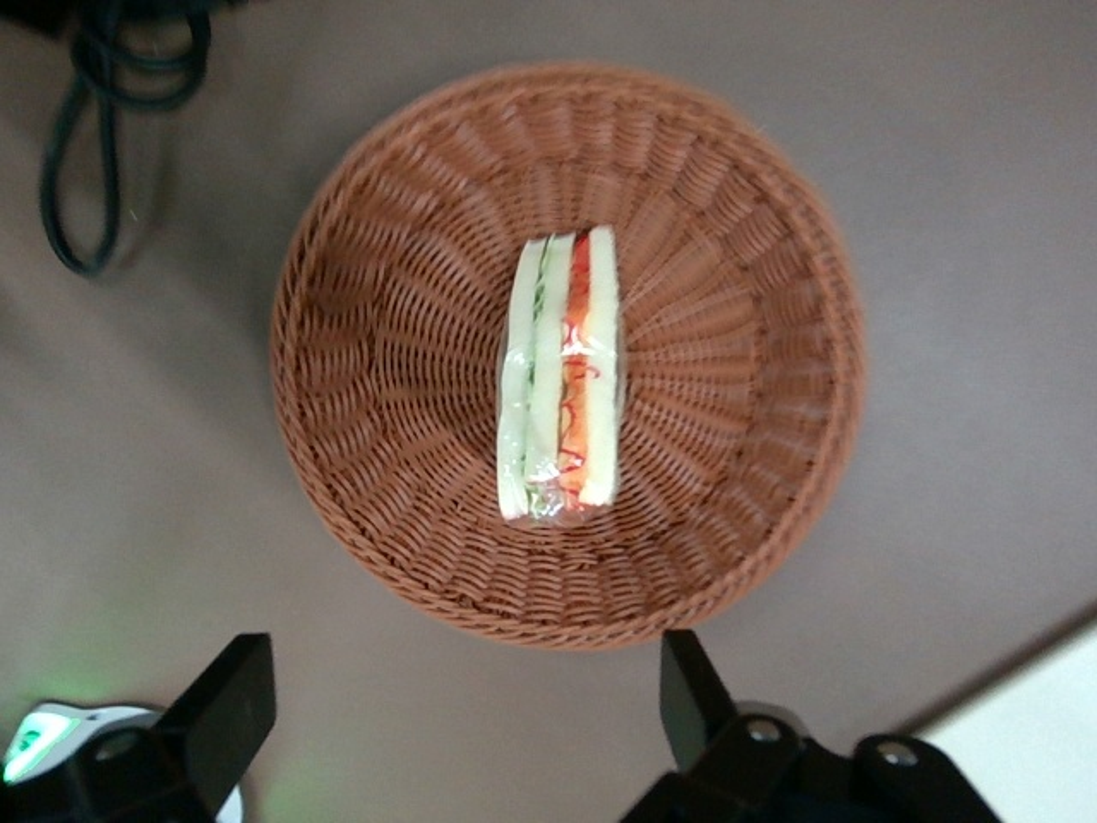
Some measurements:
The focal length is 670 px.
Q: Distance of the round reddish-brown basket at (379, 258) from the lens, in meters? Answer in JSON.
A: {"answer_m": 0.356}
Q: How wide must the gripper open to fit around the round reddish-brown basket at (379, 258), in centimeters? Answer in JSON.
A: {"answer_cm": 28.9}
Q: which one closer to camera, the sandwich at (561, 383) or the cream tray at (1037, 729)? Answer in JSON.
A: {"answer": "sandwich"}
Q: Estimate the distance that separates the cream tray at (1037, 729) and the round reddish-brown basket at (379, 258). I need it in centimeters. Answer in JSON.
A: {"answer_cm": 48.3}
